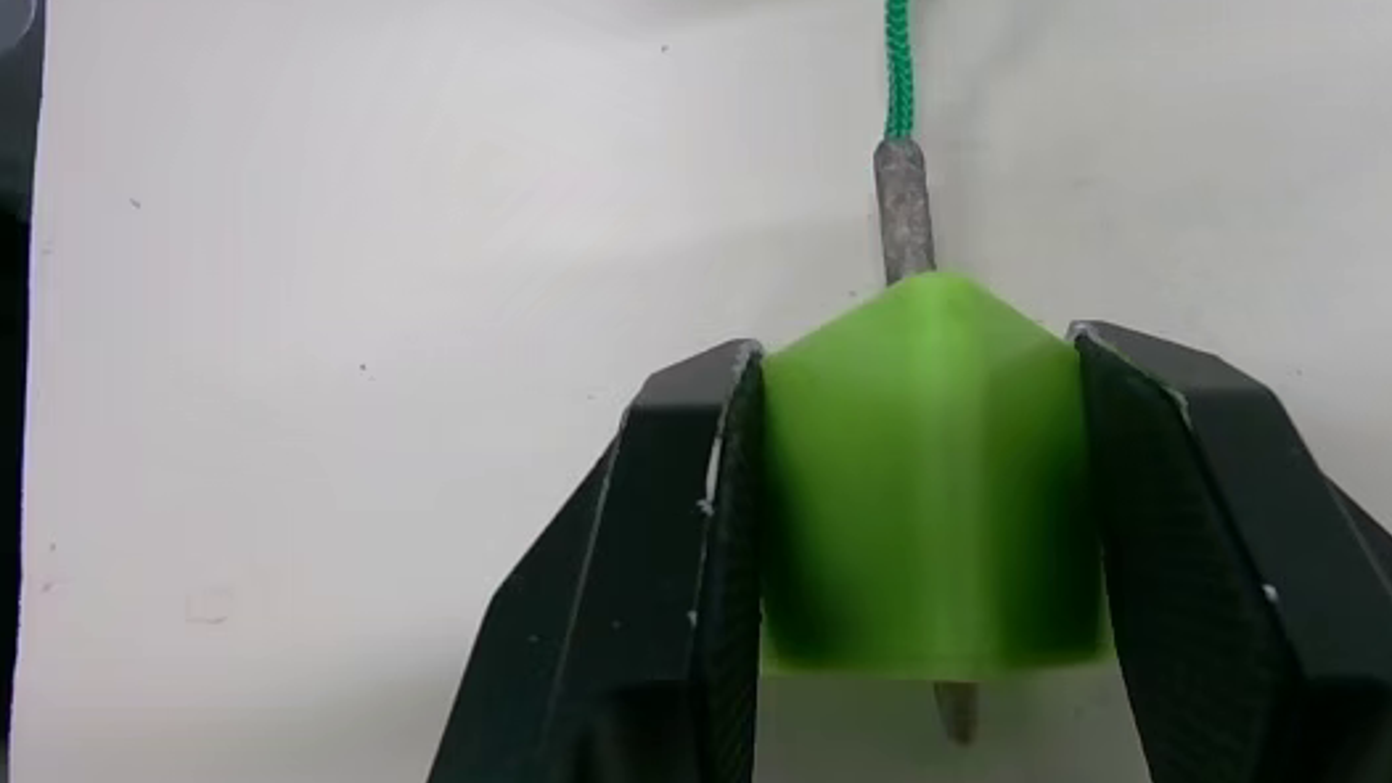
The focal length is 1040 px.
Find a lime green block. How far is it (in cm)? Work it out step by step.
Pixel: (930, 548)
Edges: (932, 273), (932, 678)
Size in pixels = 678 − 273 = 405 px
Actual size ≈ 3.1 cm
Distance = focal length × actual size / size in pixels = 1040 × 3.1 / 405 = 8.0 cm
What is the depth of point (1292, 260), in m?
0.10
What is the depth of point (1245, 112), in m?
0.11
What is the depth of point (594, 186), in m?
0.11
